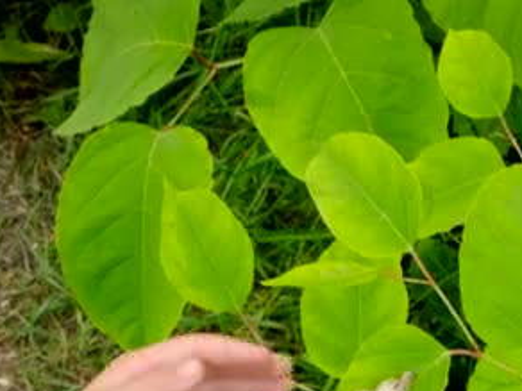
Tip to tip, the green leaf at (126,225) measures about 10cm.
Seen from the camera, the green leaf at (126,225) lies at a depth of 86cm.
